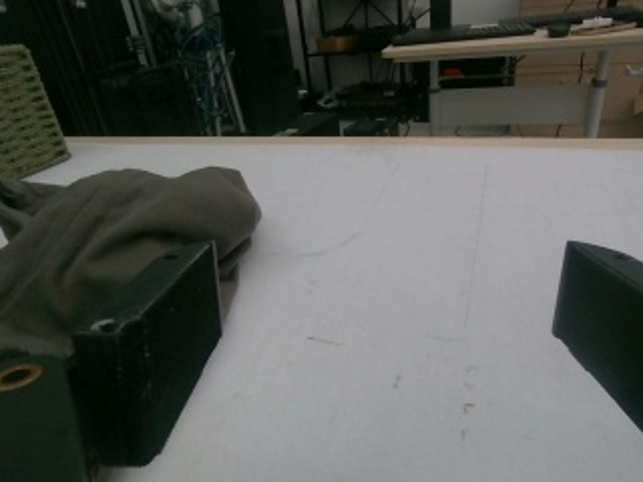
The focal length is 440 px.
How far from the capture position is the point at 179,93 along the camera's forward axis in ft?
6.88

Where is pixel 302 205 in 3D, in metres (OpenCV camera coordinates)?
(-0.013, -0.026, 0.320)

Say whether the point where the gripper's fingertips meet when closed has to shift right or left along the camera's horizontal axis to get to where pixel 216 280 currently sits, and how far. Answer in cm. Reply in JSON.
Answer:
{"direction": "left", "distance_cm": 4.0}

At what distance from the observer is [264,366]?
0.18 m

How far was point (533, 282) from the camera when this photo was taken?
8.20 inches

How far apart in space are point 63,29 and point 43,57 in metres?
0.10

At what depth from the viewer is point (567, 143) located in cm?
39.1

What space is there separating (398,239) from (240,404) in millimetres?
136

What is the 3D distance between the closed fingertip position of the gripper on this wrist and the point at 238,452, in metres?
0.09

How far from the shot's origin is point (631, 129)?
1889mm

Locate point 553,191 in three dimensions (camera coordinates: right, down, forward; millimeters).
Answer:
(158, -34, 288)

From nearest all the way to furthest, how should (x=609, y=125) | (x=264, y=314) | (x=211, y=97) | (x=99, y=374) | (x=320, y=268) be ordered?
(x=99, y=374) < (x=264, y=314) < (x=320, y=268) < (x=609, y=125) < (x=211, y=97)

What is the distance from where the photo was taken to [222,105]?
2411mm

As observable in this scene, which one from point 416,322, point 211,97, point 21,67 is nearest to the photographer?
point 416,322

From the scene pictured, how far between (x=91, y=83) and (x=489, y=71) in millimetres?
1745

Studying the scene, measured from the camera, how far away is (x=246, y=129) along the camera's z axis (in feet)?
8.35

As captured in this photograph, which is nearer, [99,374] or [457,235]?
[99,374]

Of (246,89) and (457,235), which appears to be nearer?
(457,235)

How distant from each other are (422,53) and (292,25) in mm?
1938

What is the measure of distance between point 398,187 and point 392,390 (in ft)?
0.63

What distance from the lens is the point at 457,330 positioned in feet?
0.61

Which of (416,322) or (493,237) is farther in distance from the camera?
(493,237)

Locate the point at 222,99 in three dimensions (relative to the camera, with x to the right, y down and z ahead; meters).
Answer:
(-0.535, -0.768, 2.399)

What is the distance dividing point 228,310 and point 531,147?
0.29m

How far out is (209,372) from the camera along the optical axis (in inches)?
7.35

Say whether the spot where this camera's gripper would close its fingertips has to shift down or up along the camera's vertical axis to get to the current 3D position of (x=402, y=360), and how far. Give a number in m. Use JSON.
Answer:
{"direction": "down", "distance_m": 0.043}

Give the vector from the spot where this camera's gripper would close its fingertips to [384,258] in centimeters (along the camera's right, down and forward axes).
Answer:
(2.0, 0.3, 13.3)
